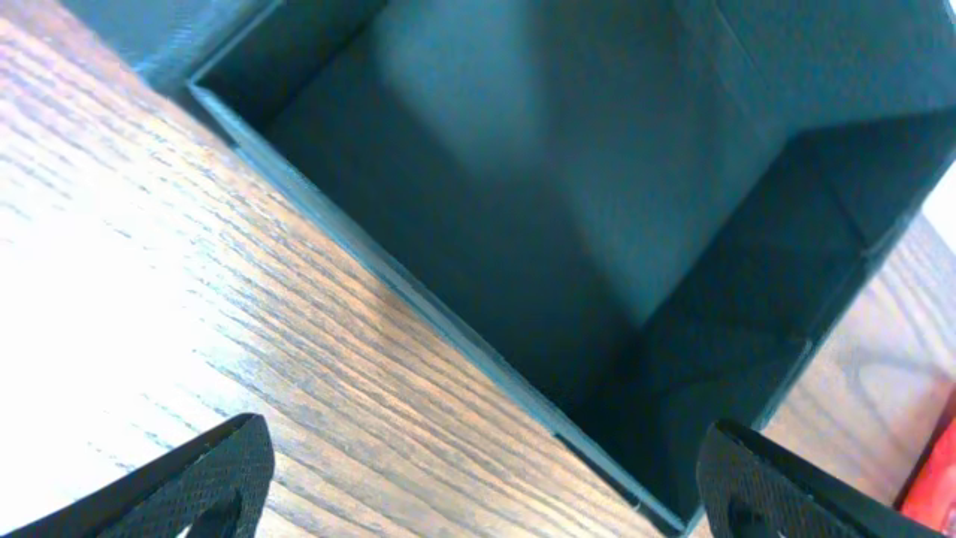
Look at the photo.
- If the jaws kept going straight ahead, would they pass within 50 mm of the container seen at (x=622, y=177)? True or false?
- false
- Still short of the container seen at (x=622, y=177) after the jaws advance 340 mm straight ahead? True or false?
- false
